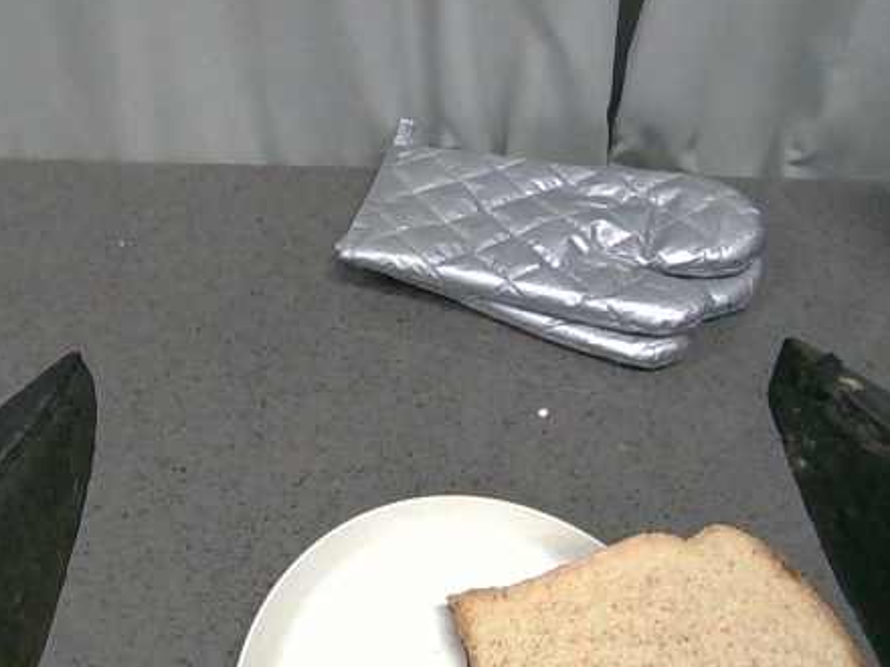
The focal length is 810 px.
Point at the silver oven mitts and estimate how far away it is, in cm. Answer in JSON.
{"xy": [561, 245], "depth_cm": 51.5}
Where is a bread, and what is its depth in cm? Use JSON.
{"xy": [674, 627], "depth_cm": 31.4}
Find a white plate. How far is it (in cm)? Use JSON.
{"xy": [371, 601], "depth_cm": 35.3}
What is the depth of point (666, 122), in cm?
62.6
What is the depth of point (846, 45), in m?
0.600
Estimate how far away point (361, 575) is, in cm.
35.8
